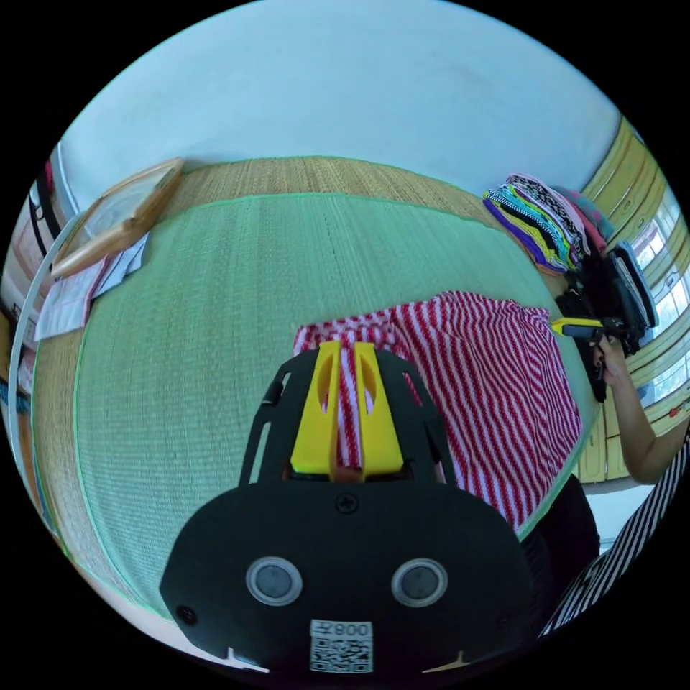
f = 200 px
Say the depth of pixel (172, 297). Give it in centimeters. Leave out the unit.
24.5
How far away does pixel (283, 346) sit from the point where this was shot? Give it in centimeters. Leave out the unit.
25.6
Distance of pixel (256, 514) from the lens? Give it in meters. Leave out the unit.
0.042
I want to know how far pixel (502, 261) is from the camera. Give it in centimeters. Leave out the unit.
48.0
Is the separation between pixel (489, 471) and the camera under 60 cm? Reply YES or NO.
YES
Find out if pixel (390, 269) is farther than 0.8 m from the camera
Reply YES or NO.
NO
